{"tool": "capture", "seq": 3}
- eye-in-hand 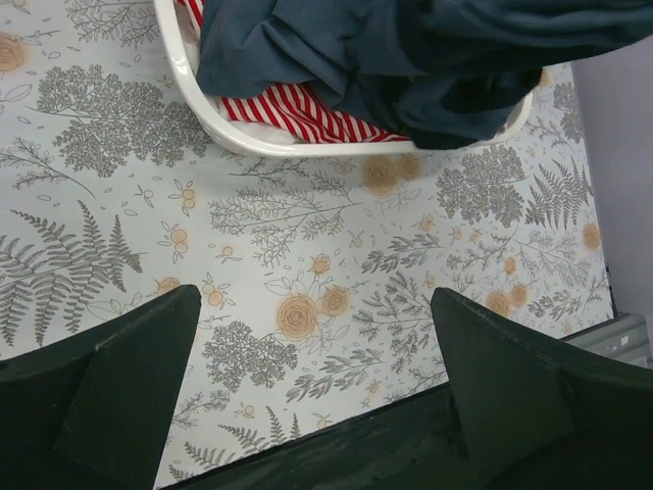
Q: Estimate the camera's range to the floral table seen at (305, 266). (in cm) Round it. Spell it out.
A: thirty-eight centimetres
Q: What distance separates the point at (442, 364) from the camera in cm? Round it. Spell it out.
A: forty-four centimetres
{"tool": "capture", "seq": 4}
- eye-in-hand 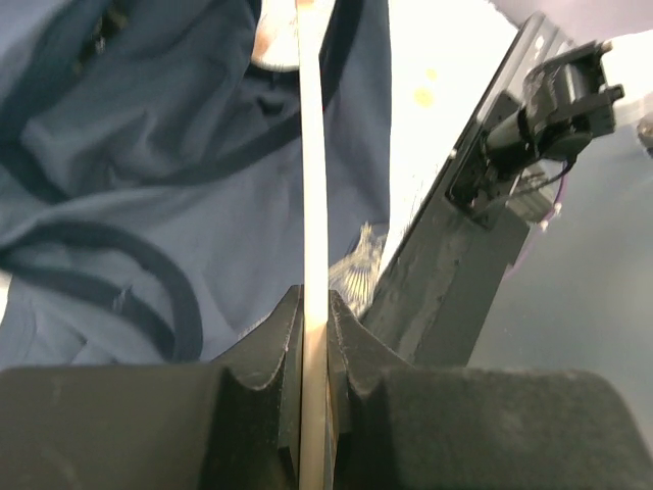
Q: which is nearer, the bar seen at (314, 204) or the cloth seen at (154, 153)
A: the bar
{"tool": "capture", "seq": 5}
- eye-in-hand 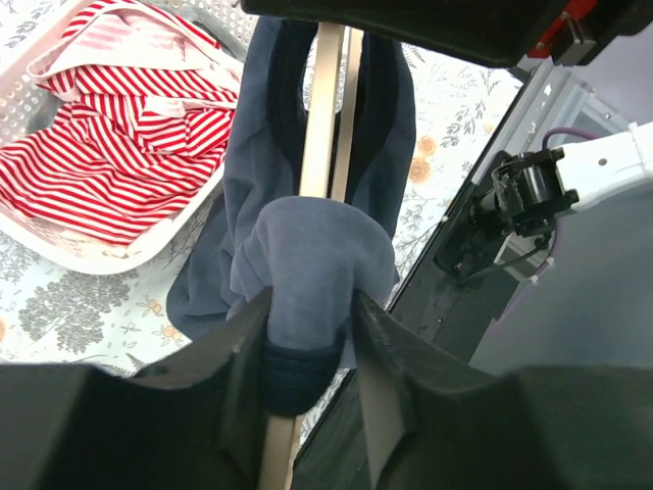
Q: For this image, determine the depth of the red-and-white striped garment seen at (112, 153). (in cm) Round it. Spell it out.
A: forty-two centimetres
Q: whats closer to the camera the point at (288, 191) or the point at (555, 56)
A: the point at (555, 56)
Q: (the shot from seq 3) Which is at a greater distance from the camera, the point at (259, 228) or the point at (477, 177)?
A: the point at (477, 177)
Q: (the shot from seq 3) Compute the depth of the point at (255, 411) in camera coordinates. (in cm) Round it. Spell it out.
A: thirty-five centimetres
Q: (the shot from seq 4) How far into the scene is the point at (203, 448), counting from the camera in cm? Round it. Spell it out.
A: four centimetres
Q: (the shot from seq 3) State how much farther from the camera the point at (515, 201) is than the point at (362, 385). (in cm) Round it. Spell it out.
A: twelve centimetres
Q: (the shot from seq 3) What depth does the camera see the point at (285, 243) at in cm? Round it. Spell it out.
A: thirty-seven centimetres
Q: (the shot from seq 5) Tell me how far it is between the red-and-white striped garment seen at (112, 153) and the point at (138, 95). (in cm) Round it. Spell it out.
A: seven centimetres
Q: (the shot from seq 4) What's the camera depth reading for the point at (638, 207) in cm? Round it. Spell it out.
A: fifty-seven centimetres
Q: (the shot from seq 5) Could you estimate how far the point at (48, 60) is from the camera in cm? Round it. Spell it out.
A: thirty-nine centimetres
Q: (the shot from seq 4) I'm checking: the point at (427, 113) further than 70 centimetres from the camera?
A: no
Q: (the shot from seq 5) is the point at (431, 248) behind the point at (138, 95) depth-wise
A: yes
